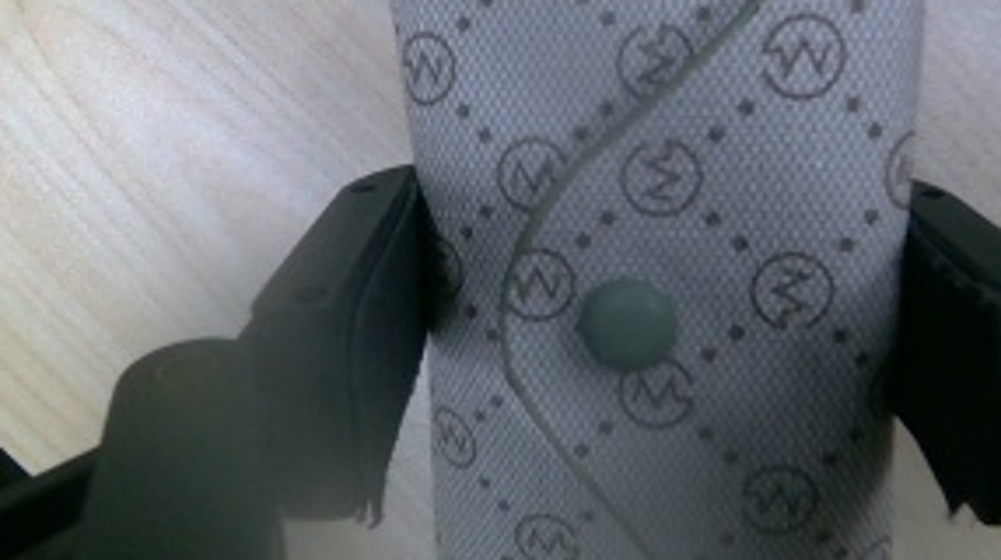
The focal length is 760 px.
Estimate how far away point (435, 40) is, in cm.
7.6
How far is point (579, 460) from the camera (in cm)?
8.0
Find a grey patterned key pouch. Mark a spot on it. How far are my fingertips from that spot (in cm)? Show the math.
Where the fingertips would meet: pixel (629, 218), depth ≈ 11.2 cm
Grey patterned key pouch: pixel (659, 85), depth ≈ 7.3 cm
Ahead = object depth − fingertip depth = 7.3 − 11.2 = -3.9 cm
Right of the fingertips ≈ 0.0 cm
Down from the fingertips ≈ -1.5 cm
Total distance = √(ahead² + right² + down²) = √((-3.9)² + 0.0² + (-1.5)²) = 4.2 cm
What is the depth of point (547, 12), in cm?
7.3
